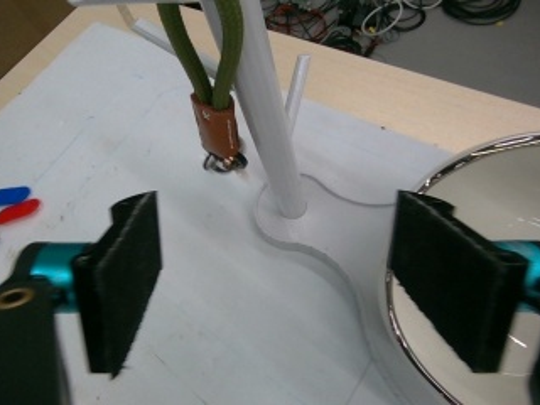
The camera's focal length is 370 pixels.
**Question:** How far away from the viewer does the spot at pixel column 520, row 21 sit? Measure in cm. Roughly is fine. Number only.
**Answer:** 114

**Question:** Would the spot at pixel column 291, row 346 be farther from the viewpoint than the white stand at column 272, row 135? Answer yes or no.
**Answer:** Yes.

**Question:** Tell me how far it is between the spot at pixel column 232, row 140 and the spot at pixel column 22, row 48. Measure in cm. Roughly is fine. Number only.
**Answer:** 177

